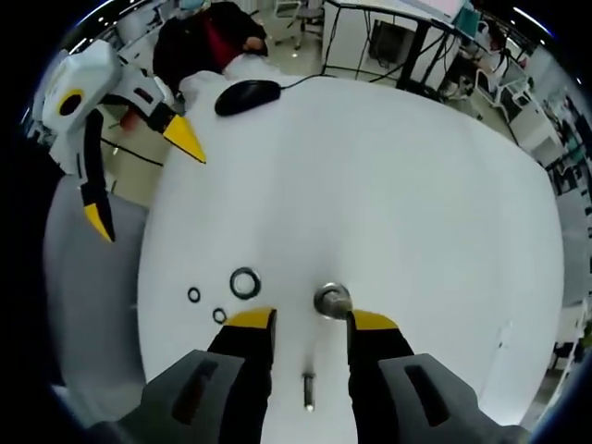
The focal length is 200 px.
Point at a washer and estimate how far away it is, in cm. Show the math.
Location: (245, 270)
Opposite edges: (237, 268), (251, 297)
Apparent size = √((251 − 237)² + (297 − 268)²) = 32 px
Real size ≈ 3.4 cm
Depth = focal length × real size / apparent size = 200 × 3.4 / 32 = 21.2 cm
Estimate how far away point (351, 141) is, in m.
0.246
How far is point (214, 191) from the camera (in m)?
0.230
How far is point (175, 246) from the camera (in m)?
0.213
